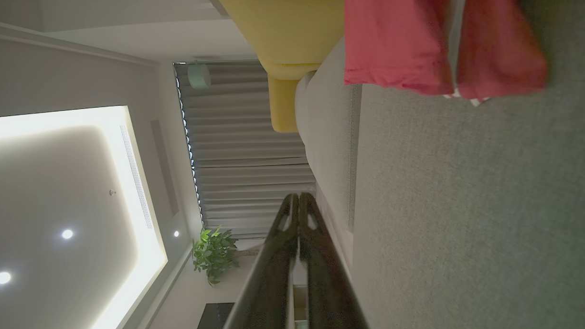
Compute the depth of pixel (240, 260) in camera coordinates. Approx. 3.693 m
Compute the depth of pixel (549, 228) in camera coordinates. Approx. 0.094 m
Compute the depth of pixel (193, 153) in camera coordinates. Approx. 3.866 m
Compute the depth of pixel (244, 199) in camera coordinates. Approx. 4.103 m
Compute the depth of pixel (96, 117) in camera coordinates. Approx. 2.323 m
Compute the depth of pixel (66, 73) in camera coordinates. Approx. 2.052 m
